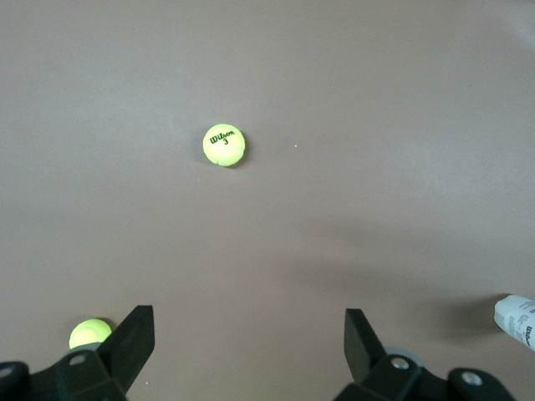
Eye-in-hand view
<question>By how much, and which way, is the tennis ball at <223, 142> off to the side of the gripper (cm)?</question>
<answer>left: 6.3cm</answer>
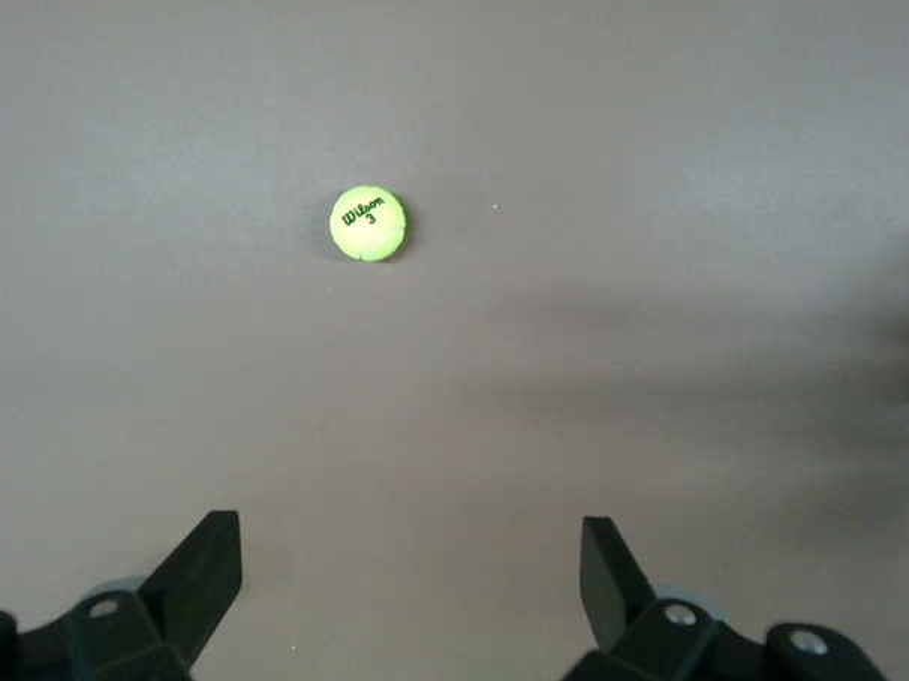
<question>By how much, and which way, is the tennis ball at <369, 222> off to the side of the gripper (cm)?</question>
<answer>left: 6.0cm</answer>
